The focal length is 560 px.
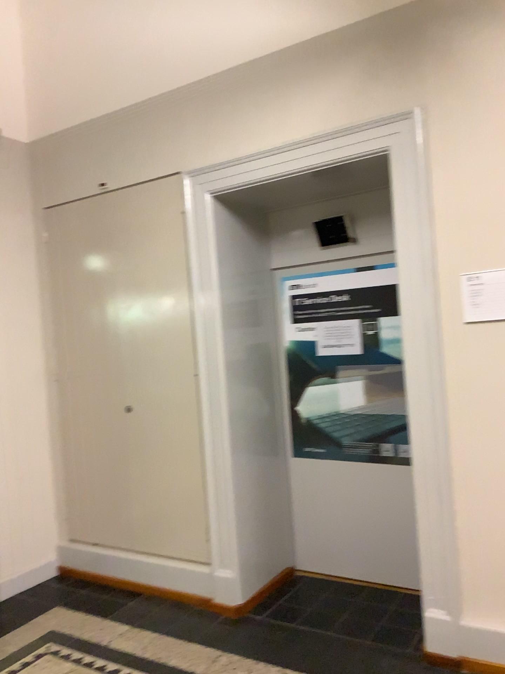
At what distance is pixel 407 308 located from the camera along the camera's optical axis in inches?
100

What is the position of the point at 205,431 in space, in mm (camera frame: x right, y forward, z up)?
(-267, 3234, -590)

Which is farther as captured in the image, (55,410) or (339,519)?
(55,410)

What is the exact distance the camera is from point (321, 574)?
353 centimetres

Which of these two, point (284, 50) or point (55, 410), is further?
point (55, 410)

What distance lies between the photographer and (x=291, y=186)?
3.16 metres

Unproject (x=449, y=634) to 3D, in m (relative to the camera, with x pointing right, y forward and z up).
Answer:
(0.88, 2.49, -1.36)

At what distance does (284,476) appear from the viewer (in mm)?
3521

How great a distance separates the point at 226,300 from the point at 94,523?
1.84 meters

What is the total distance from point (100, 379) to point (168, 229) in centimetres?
112

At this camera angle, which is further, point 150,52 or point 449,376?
point 150,52

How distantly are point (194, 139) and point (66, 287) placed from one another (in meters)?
1.39

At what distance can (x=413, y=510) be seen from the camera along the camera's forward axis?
10.5 feet

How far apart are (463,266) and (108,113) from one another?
8.04 ft

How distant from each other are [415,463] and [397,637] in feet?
2.91

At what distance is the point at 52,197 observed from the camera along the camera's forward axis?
12.7 feet

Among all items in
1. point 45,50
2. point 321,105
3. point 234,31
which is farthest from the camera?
point 45,50

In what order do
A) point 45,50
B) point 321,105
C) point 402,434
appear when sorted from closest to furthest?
1. point 321,105
2. point 402,434
3. point 45,50

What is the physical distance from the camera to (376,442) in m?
3.37

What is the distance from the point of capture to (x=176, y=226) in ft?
10.9

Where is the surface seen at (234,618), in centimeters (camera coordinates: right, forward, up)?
(-9, 303, -157)

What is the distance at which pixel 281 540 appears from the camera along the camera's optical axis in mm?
3482

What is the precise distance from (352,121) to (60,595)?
10.6 feet
